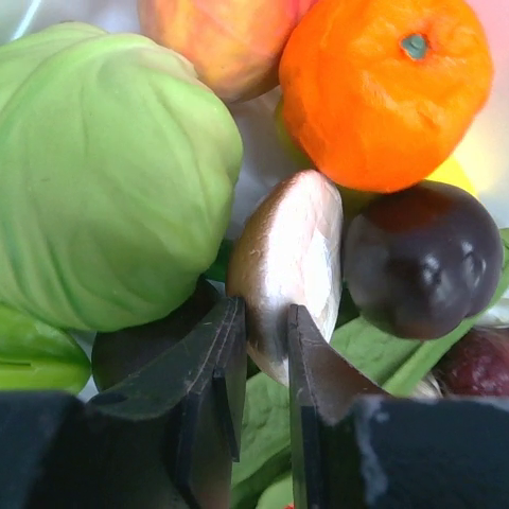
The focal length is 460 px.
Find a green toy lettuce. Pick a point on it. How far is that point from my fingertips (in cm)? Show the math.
Where the fingertips would meet: at (267, 311), depth ≈ 14.9 cm
Green toy lettuce: at (80, 137), depth ≈ 11.9 cm
Forward = object depth - fingertip depth = 11.9 - 14.9 = -3.0 cm
Right of the fingertips ≈ -4.8 cm
Down from the fingertips ≈ -4.8 cm
Straight-line distance = √(forward² + right² + down²) = √((-3.0)² + (-4.8)² + (-4.8)²) = 7.4 cm
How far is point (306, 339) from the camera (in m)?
0.11
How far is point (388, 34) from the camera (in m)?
0.14
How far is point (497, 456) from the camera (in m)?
0.03
